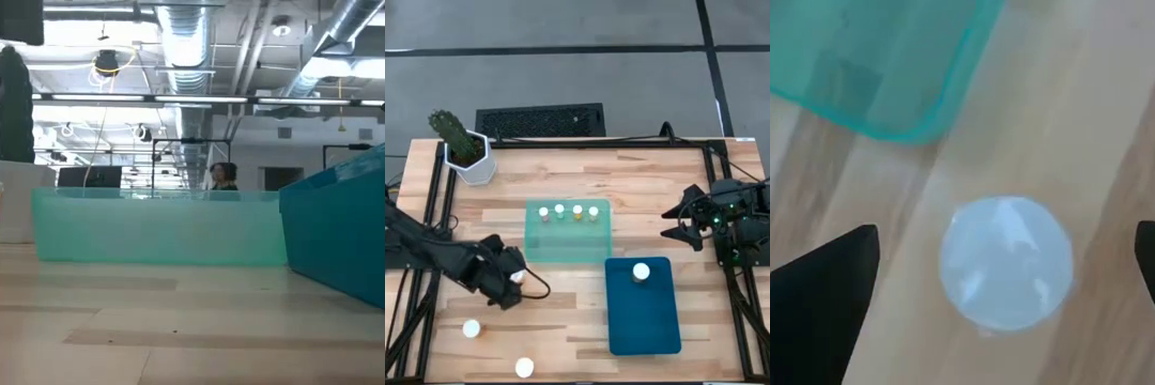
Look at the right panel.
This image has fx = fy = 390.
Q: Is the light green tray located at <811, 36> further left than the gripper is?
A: yes
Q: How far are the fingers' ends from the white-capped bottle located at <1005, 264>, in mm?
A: About 27mm.
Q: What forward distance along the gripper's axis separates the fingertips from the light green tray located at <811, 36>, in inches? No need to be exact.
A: 5in or so.
